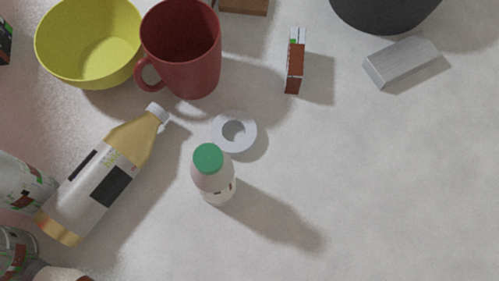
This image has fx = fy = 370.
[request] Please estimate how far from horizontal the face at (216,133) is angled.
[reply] About 0 degrees.
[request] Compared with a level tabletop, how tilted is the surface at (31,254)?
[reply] About 90 degrees.
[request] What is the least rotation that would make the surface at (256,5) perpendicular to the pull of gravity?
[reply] About 1 degree.
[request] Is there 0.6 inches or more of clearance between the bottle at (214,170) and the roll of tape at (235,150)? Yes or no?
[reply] Yes.
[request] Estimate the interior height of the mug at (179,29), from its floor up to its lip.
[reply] About 4.0 inches.
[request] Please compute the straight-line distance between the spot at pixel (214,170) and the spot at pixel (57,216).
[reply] About 7.7 inches.
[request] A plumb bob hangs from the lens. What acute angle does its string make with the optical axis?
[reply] About 21 degrees.
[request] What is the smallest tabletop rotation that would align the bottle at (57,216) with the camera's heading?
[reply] About 35 degrees.
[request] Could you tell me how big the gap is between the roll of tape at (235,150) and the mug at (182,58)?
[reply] About 1.6 inches.
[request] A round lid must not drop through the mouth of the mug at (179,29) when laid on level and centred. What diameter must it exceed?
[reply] About 3.7 inches.
